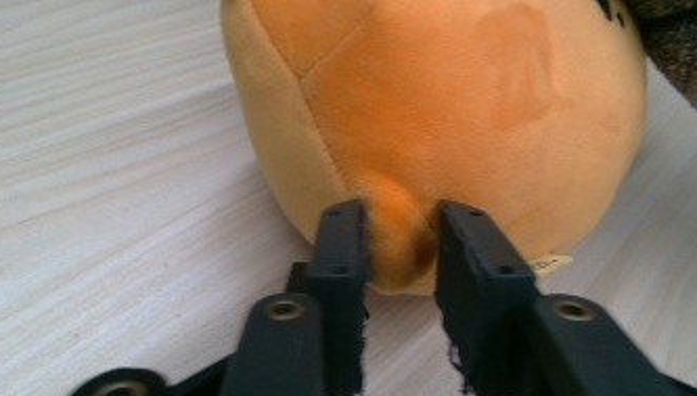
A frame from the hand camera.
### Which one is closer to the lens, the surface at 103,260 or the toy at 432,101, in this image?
Should be the toy at 432,101.

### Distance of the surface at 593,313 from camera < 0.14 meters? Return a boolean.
true

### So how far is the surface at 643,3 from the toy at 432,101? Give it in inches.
~4.4 inches

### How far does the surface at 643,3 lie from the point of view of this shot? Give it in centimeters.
Depth: 15.4 centimeters.

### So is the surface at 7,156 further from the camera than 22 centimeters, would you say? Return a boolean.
false

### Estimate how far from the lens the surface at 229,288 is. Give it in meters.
0.156 meters from the camera.

